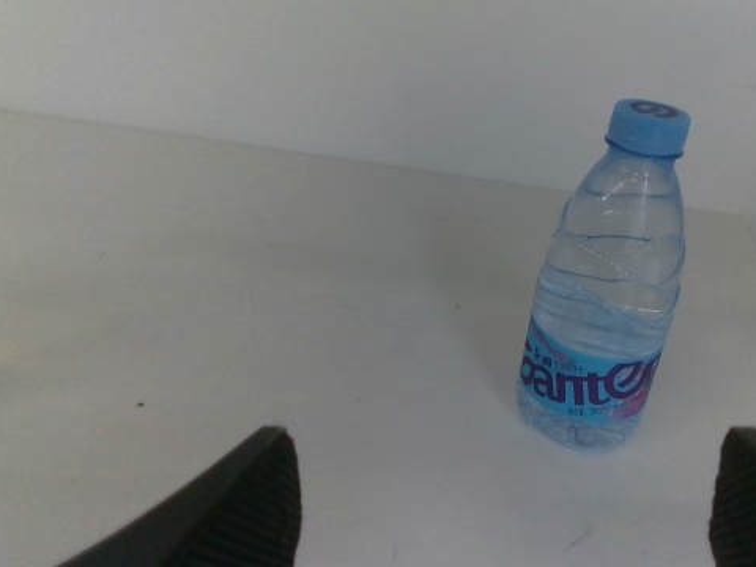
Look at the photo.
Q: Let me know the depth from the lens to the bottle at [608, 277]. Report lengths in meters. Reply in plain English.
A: The camera sees the bottle at [608, 277] at a depth of 0.299 m.
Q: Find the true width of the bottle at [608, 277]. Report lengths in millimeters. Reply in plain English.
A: From the image, the width of the bottle at [608, 277] is estimated at 58 mm.
